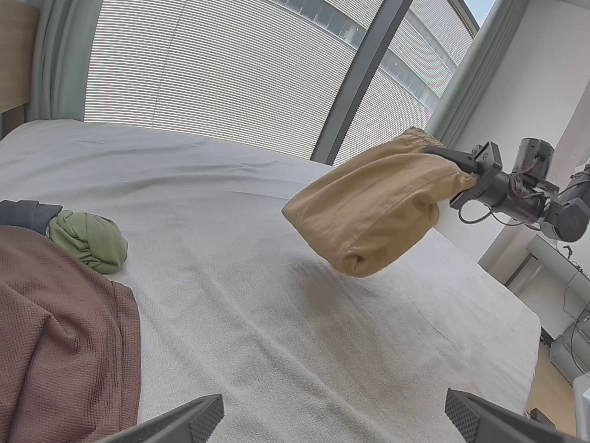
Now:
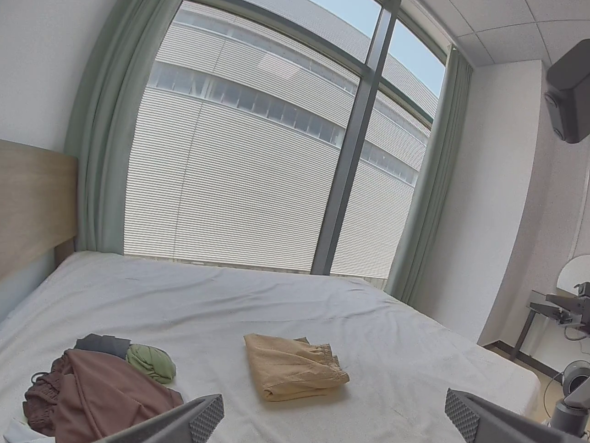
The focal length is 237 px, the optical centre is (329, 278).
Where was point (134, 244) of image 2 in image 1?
[98, 107]
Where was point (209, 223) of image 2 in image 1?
[194, 82]
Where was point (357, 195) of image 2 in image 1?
[381, 79]
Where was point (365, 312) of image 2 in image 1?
hidden
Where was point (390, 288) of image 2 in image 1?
hidden
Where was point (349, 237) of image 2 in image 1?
[362, 126]
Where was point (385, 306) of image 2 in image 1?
hidden
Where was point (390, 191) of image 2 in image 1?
[417, 86]
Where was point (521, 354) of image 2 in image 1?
hidden
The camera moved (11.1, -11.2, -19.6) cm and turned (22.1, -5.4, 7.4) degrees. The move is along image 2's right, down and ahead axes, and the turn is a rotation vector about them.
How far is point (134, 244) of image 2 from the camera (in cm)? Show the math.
Match in image 1: (98, 107)
Lens distortion: too large to triangulate
Depth by eye ~ 110.5 cm
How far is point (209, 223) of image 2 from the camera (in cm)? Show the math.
Match in image 1: (194, 82)
Lens distortion: too large to triangulate
Depth by eye ~ 133.7 cm
